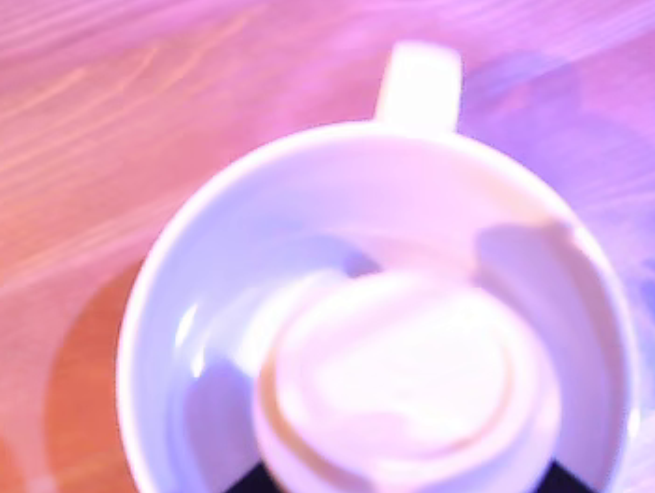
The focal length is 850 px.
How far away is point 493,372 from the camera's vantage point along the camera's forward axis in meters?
0.091

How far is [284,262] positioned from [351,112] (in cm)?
7.7

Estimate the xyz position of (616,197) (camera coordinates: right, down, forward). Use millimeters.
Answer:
(77, -13, 223)

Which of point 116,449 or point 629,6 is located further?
point 629,6

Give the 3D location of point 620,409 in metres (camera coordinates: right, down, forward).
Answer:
(0.047, 0.026, 0.135)

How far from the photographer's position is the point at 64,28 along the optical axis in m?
0.226

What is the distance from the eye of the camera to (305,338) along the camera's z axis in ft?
0.317

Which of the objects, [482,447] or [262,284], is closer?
[482,447]

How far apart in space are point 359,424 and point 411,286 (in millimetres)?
19

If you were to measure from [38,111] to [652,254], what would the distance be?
0.163 m

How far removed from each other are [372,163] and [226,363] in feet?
0.142

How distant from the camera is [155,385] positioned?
0.133 metres

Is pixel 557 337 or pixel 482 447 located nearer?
pixel 482 447

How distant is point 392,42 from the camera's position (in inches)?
9.05

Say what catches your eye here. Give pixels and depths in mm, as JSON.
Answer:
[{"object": "coffee cup", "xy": [204, 352], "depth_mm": 146}, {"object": "cream-white coffee capsule", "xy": [402, 404], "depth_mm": 90}]

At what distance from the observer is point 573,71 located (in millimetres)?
231

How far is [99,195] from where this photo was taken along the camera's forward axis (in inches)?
8.51

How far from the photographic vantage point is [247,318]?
15.6cm
